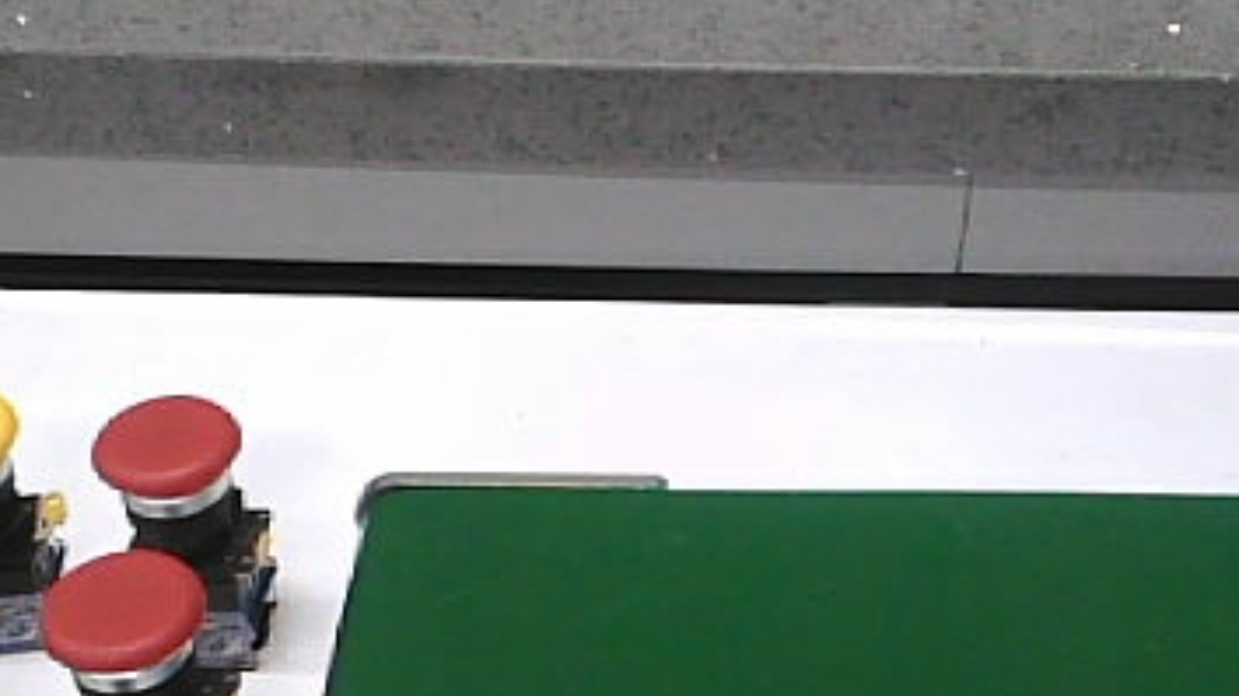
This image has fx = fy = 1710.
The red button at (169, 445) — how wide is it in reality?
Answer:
About 38 mm, judging by the image.
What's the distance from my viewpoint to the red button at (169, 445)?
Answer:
450 mm from the camera.
